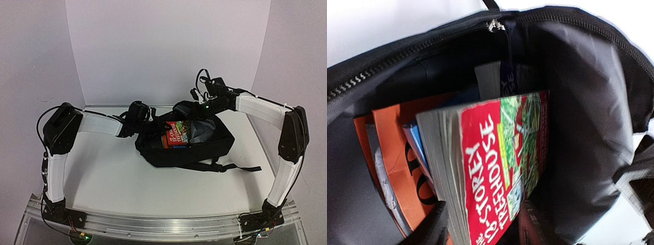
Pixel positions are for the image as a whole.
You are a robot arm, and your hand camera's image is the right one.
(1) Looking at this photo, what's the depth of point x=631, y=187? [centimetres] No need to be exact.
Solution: Roughly 10 cm.
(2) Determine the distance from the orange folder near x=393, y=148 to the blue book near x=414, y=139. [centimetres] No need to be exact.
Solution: Looks like 2 cm.
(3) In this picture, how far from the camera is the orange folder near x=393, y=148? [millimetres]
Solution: Estimated at 102 mm.
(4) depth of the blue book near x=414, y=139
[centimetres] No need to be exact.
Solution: It's 10 cm away.
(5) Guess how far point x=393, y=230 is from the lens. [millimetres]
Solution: The camera is 127 mm from point x=393, y=230.
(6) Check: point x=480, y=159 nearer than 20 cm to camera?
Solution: Yes.
